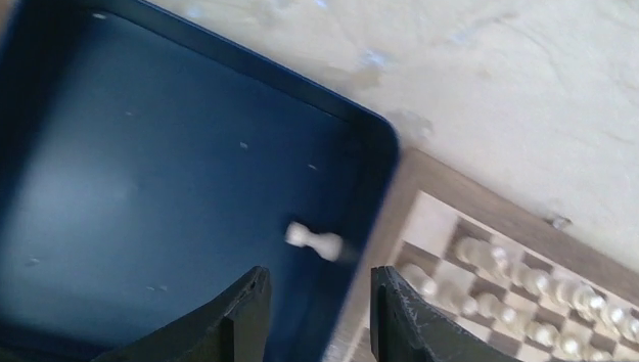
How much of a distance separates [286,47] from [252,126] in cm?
5.3

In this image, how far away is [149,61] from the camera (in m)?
0.251

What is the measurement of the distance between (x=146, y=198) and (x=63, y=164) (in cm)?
4.5

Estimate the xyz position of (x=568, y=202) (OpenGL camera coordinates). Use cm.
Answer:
(20.1, -1.8, -33.8)

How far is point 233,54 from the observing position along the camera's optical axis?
235 millimetres

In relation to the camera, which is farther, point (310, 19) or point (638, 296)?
point (638, 296)

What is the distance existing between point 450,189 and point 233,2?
0.174m

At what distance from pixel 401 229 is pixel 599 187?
0.646 ft

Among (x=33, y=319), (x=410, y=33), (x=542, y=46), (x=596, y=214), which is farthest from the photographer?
(x=596, y=214)

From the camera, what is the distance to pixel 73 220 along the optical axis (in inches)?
9.63

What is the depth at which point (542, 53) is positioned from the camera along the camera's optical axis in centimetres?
32.4

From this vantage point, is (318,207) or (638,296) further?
(638,296)

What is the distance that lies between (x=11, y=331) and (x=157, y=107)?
14.2 centimetres

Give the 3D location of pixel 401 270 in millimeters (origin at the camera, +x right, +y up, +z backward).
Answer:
(52, -57, -273)

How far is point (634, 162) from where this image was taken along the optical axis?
1.166 ft

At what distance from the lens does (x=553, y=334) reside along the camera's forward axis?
1.011ft

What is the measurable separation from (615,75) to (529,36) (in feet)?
0.302

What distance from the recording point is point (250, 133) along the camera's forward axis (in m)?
0.268

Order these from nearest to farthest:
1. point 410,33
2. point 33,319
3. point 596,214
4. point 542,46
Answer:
point 33,319 → point 410,33 → point 542,46 → point 596,214

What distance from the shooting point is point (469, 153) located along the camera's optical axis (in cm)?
31.1

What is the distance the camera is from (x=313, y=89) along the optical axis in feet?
0.759

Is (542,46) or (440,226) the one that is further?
(542,46)

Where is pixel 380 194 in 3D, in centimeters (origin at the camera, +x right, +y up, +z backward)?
(3.4, -0.8, -24.0)
